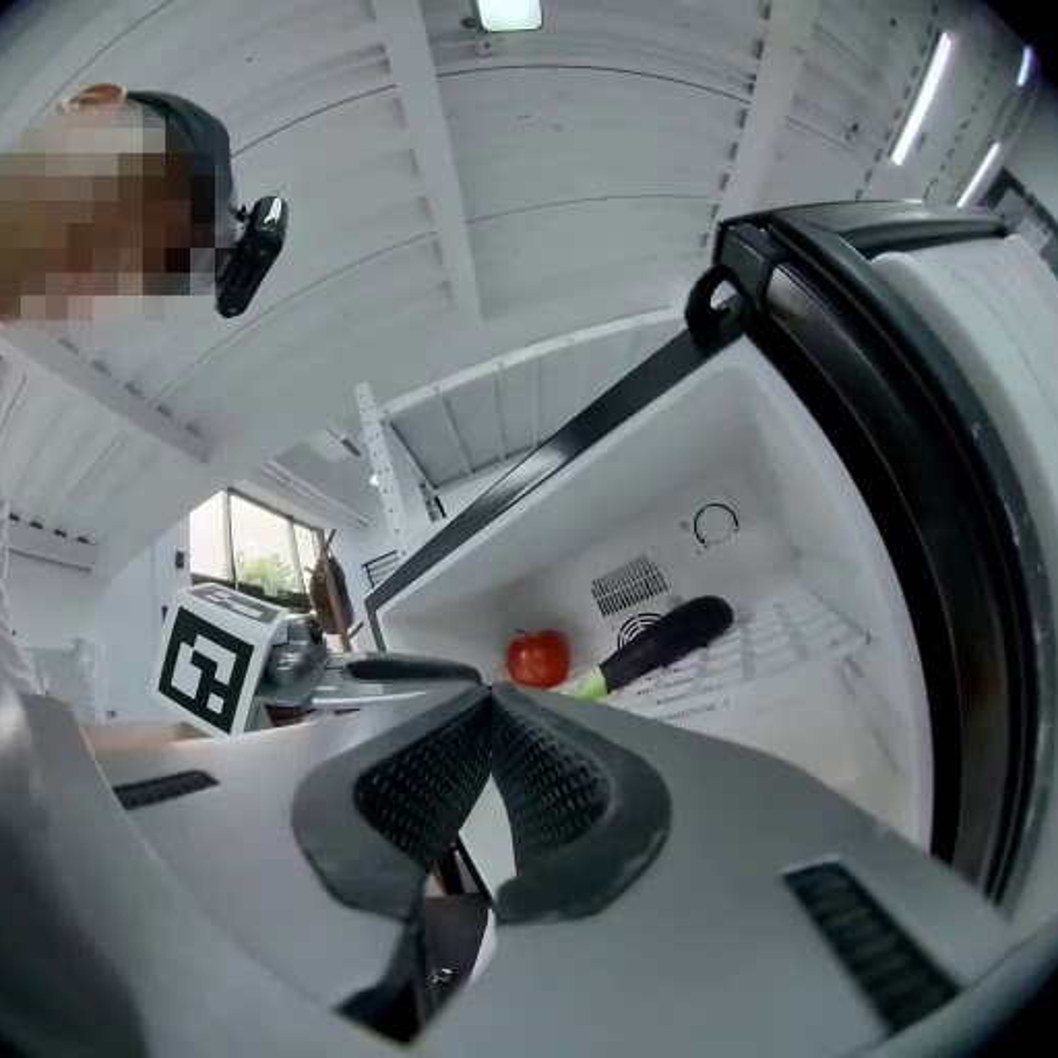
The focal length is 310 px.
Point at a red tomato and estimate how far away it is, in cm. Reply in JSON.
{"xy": [536, 660], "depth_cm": 35.7}
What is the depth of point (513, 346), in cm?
172.6
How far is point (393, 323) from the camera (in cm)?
152.1
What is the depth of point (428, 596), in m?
0.309
